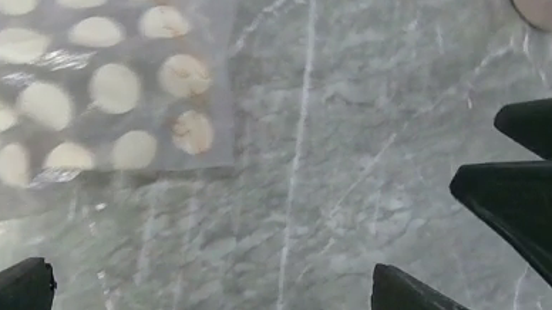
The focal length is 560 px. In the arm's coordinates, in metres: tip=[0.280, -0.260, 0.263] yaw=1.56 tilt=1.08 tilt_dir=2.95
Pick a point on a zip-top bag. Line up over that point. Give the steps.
Zip-top bag: pixel (50, 49)
Where the gripper would land: (110, 289)
Gap right in the image ≈ -0.048 m
Gap up in the image ≈ 0.135 m
Image right, in the arm's axes = (cos(yaw), sin(yaw)) = (cos(1.56), sin(1.56)) = (0.011, 1.000)
Image up, in the arm's axes = (-sin(yaw), cos(yaw)) = (-1.000, 0.011)
Move = gap right × image right + gap up × image up = -0.048 × (0.011, 1.000) + 0.135 × (-1.000, 0.011) = (-0.136, -0.047) m
New position = tip + move = (0.280, -0.260) + (-0.136, -0.047) = (0.144, -0.307) m
Length of the move = √((-0.136)² + (-0.047)²) = 0.144 m
Already lined up (within 0.02 m)? 0.144 ≥ 0.02, so no
